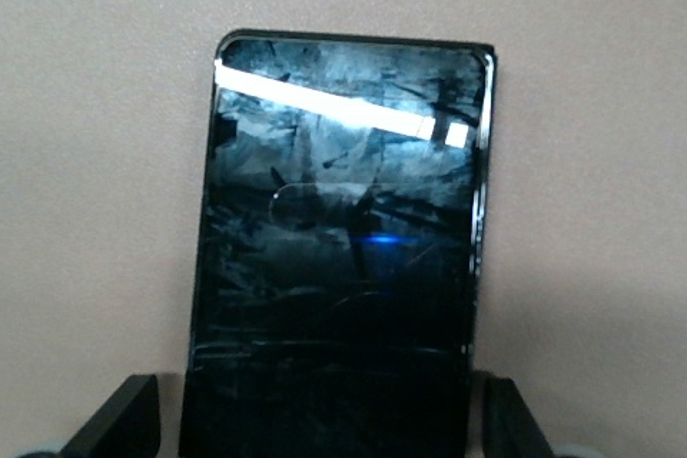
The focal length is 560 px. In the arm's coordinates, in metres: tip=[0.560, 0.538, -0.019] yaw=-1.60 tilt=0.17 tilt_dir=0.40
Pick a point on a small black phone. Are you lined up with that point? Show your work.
Small black phone: at (328, 377)
Spot straight below the gripper: (326, 391)
Gap right in the picture ≈ 0.005 m
Gap up in the picture ≈ 0.012 m
Picture right, in the arm's axes = (cos(yaw), sin(yaw)) = (cos(-1.60), sin(-1.60)) = (-0.029, -1.000)
Picture up, in the arm's axes = (-sin(yaw), cos(yaw)) = (1.000, -0.029)
Move = gap right × picture right + gap up × picture up = 0.005 × (-0.029, -1.000) + 0.012 × (1.000, -0.029) = (0.012, -0.005) m
Target = tip + move = (0.560, 0.538) + (0.012, -0.005) = (0.572, 0.533) m
Length of the move = √(0.012² + (-0.005)²) = 0.013 m
Lined up (within 0.02 m)? 0.013 < 0.02, so yes
